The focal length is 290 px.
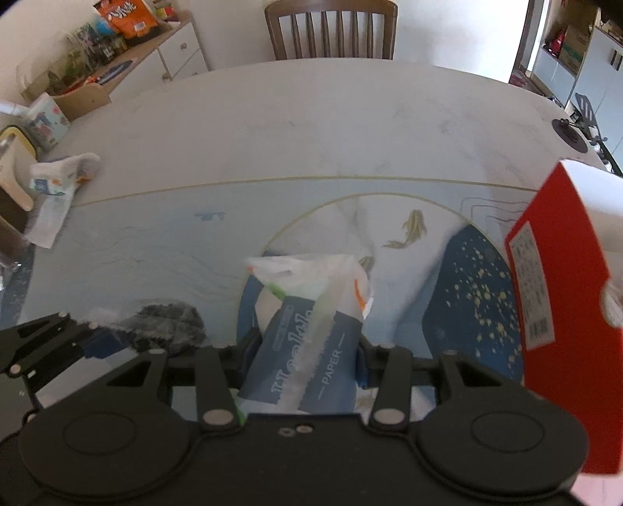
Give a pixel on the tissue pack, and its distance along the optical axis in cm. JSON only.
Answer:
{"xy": [307, 350], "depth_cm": 10.1}

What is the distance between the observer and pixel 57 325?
131 mm

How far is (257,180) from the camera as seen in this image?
289 millimetres

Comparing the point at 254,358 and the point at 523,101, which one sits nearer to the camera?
the point at 254,358

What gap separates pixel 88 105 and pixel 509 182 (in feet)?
2.73

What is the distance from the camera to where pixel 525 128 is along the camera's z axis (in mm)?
302

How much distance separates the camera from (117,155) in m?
0.36

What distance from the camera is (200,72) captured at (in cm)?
88.5

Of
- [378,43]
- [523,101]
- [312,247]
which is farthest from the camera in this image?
[378,43]

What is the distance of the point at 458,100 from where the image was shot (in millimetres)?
332

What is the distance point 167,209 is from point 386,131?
264mm

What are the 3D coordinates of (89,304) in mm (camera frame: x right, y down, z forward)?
(-230, 41, 248)

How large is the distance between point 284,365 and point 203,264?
17.9cm

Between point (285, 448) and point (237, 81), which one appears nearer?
point (285, 448)

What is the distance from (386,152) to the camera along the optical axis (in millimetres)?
291

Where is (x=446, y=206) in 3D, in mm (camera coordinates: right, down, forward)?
(137, -58, 253)

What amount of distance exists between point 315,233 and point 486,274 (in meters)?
0.16

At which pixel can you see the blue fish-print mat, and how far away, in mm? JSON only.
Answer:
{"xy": [155, 249], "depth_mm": 267}

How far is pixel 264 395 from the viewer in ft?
0.30
